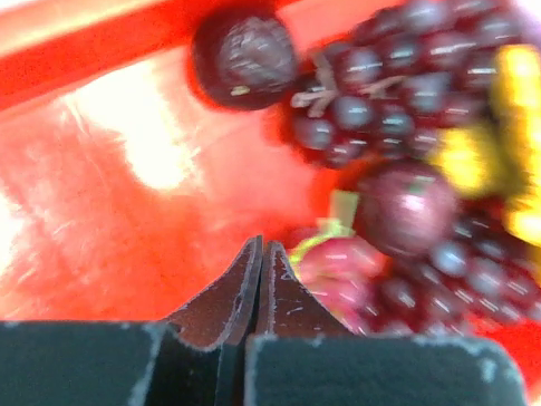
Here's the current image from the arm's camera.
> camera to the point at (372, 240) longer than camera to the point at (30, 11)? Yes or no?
Yes.
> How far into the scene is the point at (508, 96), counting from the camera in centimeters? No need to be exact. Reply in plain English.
The distance from the camera to the point at (508, 96) is 22 centimeters.
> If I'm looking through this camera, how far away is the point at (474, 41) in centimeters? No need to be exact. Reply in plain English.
The distance between the lens and the point at (474, 41) is 23 centimeters.
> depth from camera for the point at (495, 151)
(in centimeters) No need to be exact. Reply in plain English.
From where the picture was taken, the point at (495, 151) is about 25 centimeters away.
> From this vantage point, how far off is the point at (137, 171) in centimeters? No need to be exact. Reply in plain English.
From the look of it, the point at (137, 171) is 23 centimeters from the camera.
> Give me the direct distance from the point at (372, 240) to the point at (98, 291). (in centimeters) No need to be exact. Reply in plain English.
Between the point at (372, 240) and the point at (98, 291), the distance is 15 centimeters.
